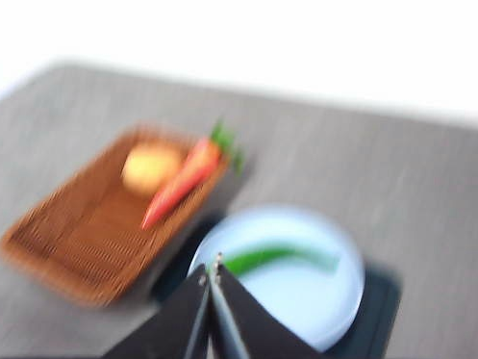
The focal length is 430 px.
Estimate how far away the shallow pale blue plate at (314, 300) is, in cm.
50.7
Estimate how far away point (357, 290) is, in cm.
46.9
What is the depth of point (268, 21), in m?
0.742
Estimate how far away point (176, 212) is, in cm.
59.3
